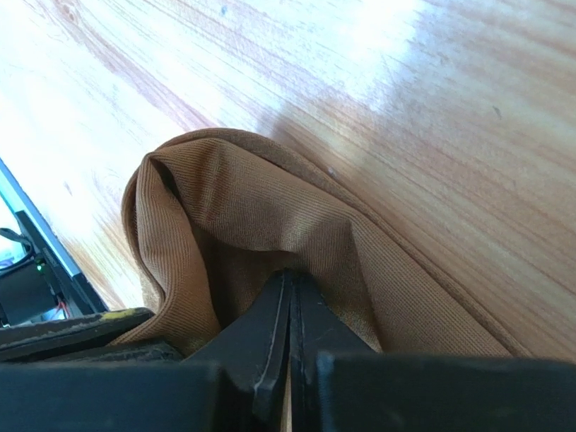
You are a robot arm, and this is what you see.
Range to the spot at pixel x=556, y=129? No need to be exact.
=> Close to 79 millimetres.
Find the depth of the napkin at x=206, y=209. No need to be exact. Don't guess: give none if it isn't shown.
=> The napkin at x=206, y=209 sits about 137 millimetres away.
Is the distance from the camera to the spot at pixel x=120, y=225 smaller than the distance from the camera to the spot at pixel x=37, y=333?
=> no
